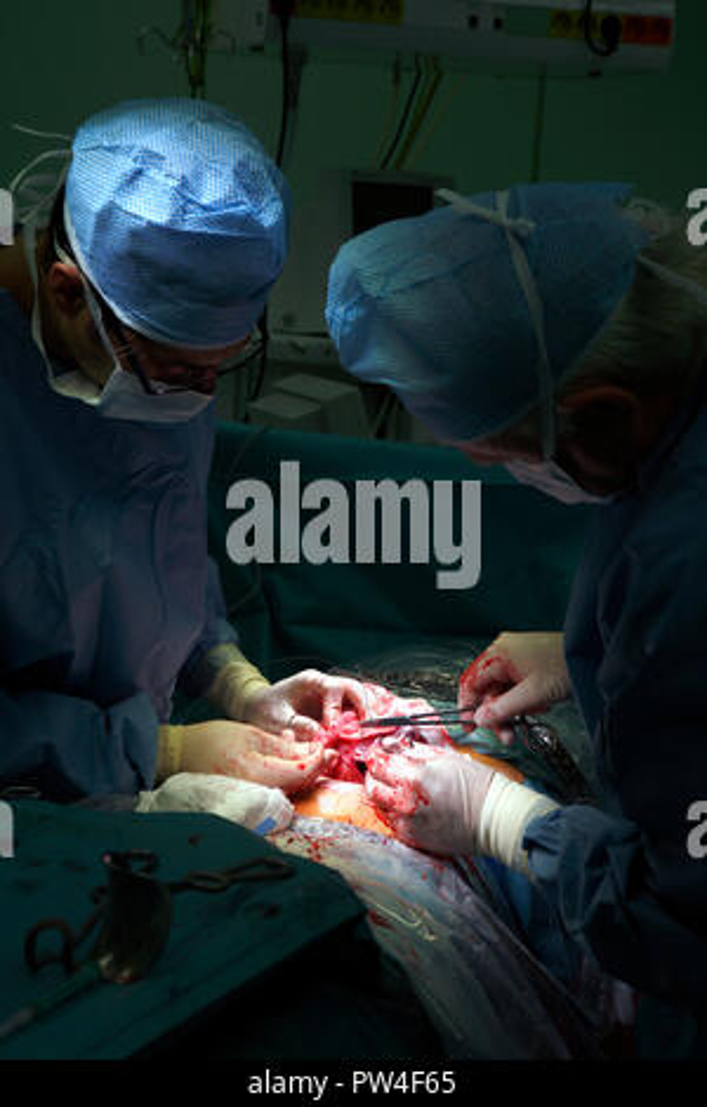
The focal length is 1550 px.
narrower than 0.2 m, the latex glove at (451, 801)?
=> Yep.
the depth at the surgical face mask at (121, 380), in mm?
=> Depth: 1307 mm.
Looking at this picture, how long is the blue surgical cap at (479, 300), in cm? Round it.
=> 24 cm.
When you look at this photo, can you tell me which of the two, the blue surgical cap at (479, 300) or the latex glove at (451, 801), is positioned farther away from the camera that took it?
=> Farther: the latex glove
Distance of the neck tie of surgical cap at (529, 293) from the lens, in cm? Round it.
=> Looks like 112 cm.
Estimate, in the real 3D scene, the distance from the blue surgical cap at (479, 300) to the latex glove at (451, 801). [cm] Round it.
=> Approximately 47 cm.
